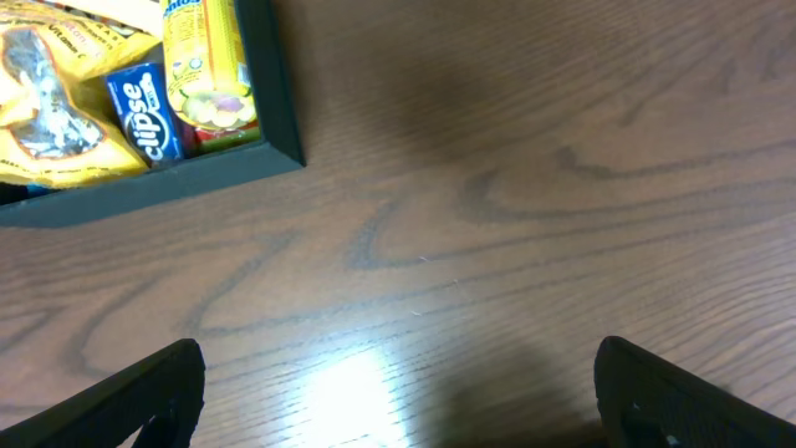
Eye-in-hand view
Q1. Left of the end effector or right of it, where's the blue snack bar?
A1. Left

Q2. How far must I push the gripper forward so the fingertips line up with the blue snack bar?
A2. 7.5 inches

